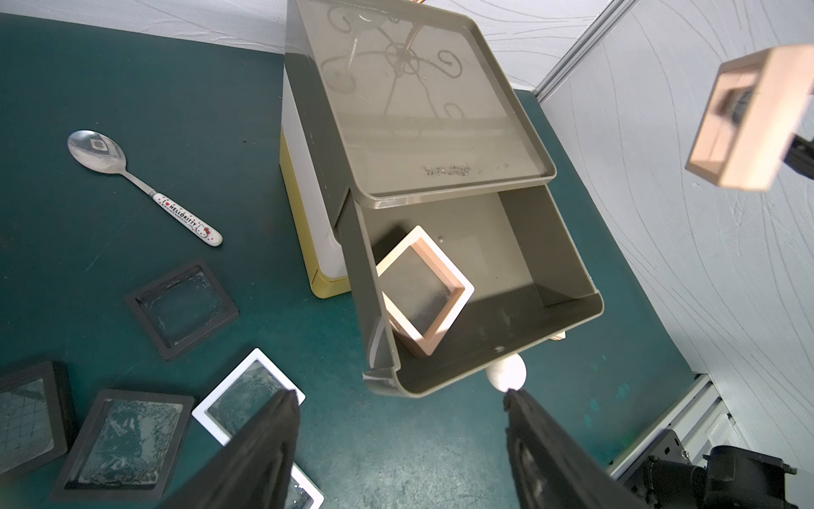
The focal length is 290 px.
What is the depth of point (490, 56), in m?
0.290
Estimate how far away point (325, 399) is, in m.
0.305
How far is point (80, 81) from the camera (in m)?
0.329
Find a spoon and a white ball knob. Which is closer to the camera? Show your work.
Spoon: pixel (91, 147), depth ≈ 29.2 cm
White ball knob: pixel (507, 378), depth ≈ 20.4 cm
Comparison: 20.4 < 29.2
Closer to the camera: white ball knob
